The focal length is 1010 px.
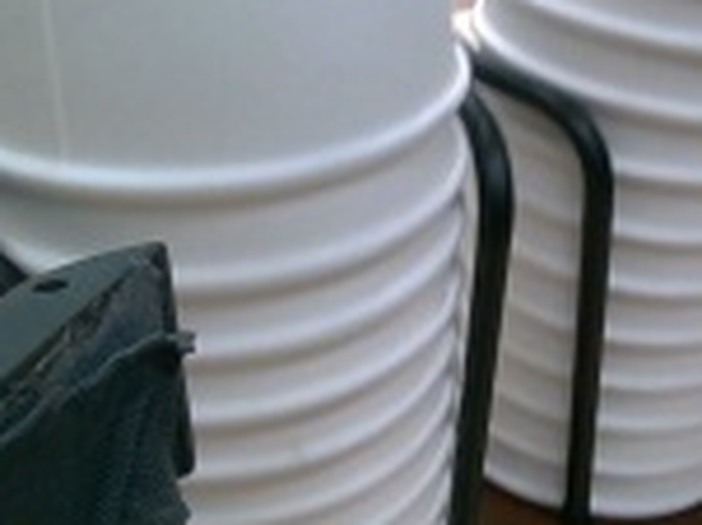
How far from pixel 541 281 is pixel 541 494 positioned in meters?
0.07

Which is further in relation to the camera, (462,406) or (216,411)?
(462,406)

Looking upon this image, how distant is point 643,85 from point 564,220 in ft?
0.12

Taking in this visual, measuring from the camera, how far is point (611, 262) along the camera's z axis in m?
0.21

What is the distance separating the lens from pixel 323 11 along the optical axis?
0.467 feet

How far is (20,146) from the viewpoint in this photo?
150 millimetres

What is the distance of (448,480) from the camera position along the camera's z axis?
0.22 metres

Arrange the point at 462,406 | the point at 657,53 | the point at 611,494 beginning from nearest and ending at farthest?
the point at 657,53 → the point at 462,406 → the point at 611,494

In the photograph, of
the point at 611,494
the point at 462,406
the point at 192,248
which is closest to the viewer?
the point at 192,248

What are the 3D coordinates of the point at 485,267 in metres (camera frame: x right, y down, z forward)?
(0.026, 0.001, 0.191)

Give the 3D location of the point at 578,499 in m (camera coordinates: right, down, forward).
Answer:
(0.057, 0.060, 0.248)

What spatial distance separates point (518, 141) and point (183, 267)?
88mm

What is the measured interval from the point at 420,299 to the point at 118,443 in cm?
9.9

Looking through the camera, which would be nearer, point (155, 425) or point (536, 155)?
point (155, 425)

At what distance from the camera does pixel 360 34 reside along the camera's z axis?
147 millimetres

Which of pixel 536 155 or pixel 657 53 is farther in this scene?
pixel 536 155

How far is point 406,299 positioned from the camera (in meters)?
0.17

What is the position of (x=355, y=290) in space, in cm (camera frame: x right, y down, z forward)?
(0.1, 0.4, 16.3)

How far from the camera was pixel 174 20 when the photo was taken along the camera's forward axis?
13.8 centimetres

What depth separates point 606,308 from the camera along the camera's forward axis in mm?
221

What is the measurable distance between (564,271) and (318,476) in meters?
0.07

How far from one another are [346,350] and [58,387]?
92 millimetres

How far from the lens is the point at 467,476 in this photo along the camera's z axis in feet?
0.72
